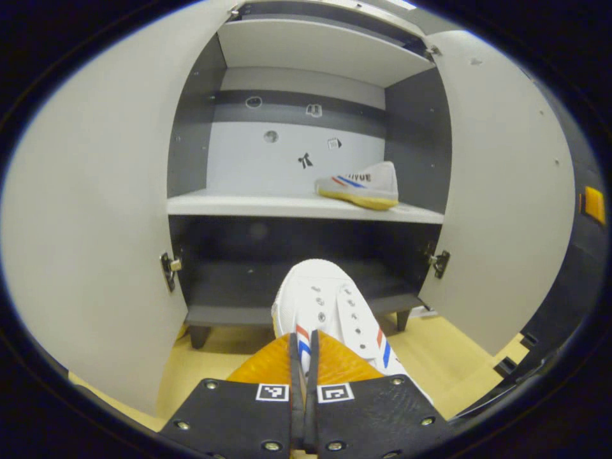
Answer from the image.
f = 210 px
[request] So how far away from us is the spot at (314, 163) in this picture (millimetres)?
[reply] 383 millimetres.
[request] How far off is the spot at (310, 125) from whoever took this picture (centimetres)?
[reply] 35.1 centimetres.
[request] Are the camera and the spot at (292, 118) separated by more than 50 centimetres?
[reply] Nope.
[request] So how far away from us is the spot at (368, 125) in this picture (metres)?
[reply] 0.373 metres.
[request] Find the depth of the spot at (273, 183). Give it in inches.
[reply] 15.0 inches.
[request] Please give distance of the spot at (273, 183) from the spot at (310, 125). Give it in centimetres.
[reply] 15.2 centimetres.
